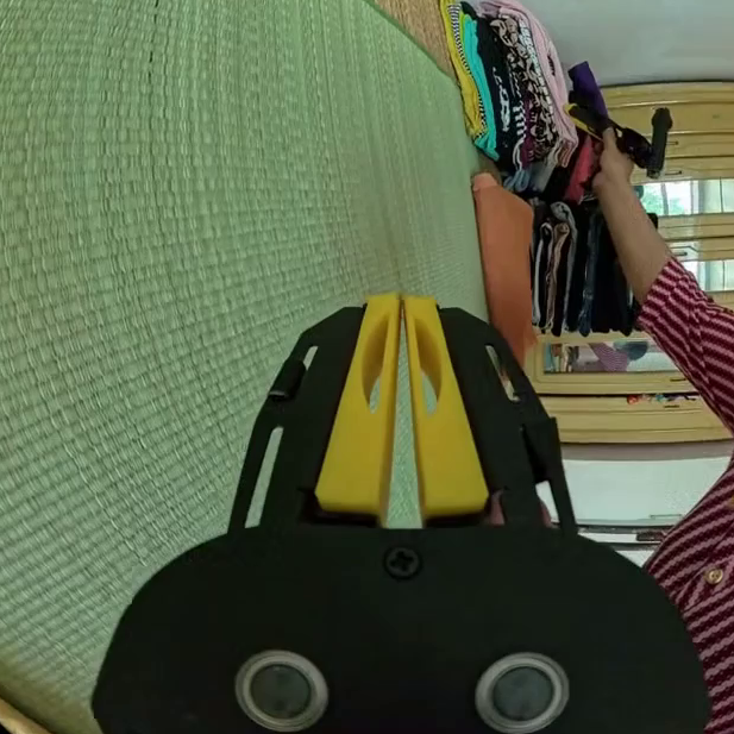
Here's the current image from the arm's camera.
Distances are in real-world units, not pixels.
- Euclidean the spot at (x=151, y=96)–the spot at (x=485, y=408): 0.195 m
- Euclidean the spot at (x=397, y=252)–the spot at (x=158, y=193): 0.229 m
- Euclidean the spot at (x=288, y=283)–the spot at (x=179, y=165): 0.097 m
